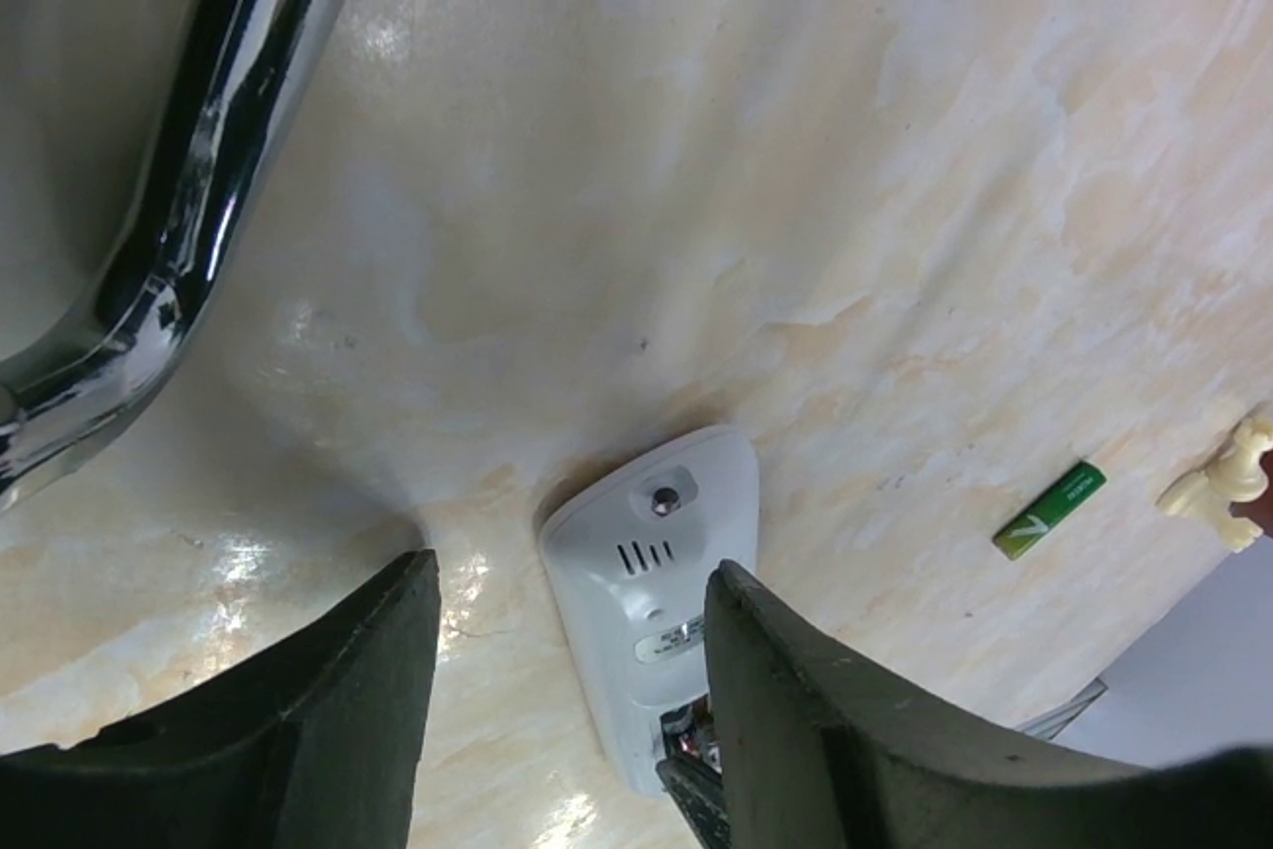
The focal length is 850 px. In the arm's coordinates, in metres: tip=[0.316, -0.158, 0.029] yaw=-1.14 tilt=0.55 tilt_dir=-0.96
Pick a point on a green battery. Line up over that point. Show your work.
Green battery: pixel (1050, 506)
Spot straight below the gripper: (523, 525)
Offset right in the image ~ 0.207 m
Offset up in the image ~ -0.103 m (measured parallel to the ground, though from here the point appears above the landing spot)
Image right, in the arm's axes = (cos(yaw), sin(yaw)) = (cos(-1.14), sin(-1.14)) = (0.418, -0.909)
Image up, in the arm's axes = (-sin(yaw), cos(yaw)) = (0.909, 0.418)
Move = offset right * image right + offset up * image up = 0.207 * (0.418, -0.909) + (-0.103) * (0.909, 0.418) = (-0.007, -0.231) m
Goal = tip + move = (0.316, -0.158) + (-0.007, -0.231) = (0.309, -0.389) m
Length of the move = sqrt((-0.007)**2 + (-0.231)**2) = 0.231 m
Lined up before moving (within 0.02 m)? 0.231 >= 0.02, so no
